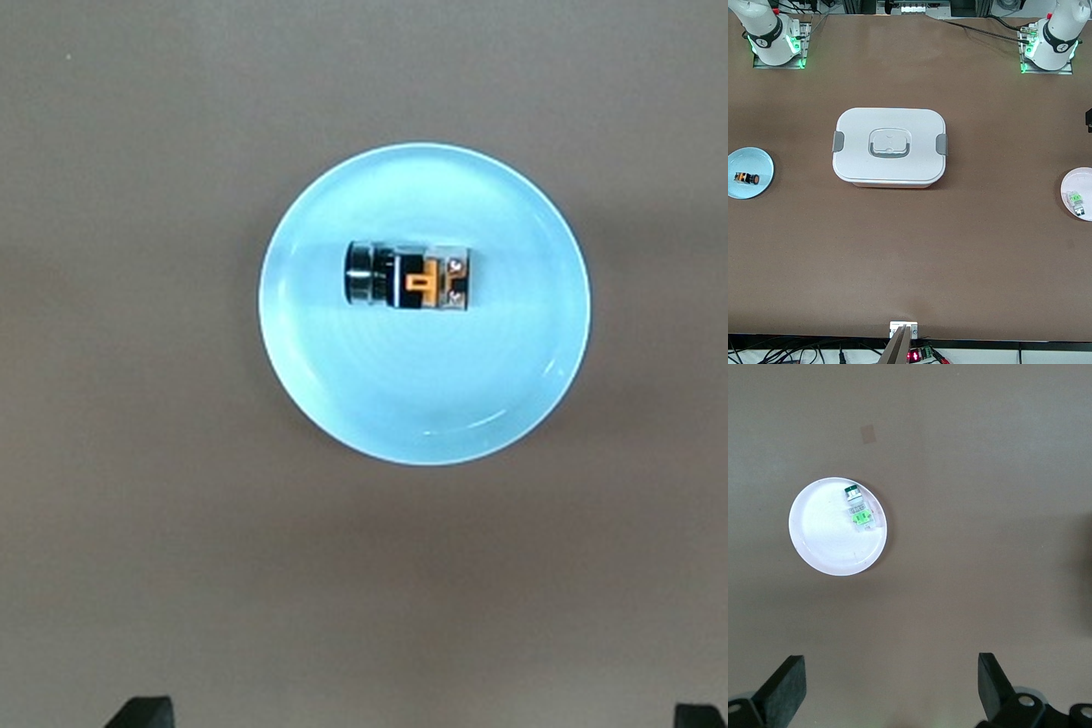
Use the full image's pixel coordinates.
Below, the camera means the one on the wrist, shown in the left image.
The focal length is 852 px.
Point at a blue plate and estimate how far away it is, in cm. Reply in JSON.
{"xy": [505, 371], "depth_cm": 50.4}
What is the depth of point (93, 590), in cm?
55.8
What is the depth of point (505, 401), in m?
0.510
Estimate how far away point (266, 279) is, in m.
0.471
